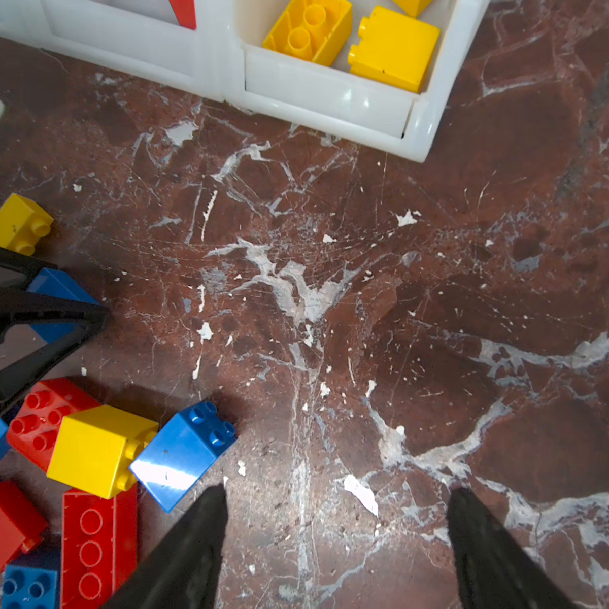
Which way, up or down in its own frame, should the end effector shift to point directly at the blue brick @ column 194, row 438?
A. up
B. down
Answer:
B
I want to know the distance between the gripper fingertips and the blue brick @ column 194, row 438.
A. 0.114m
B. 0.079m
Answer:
A
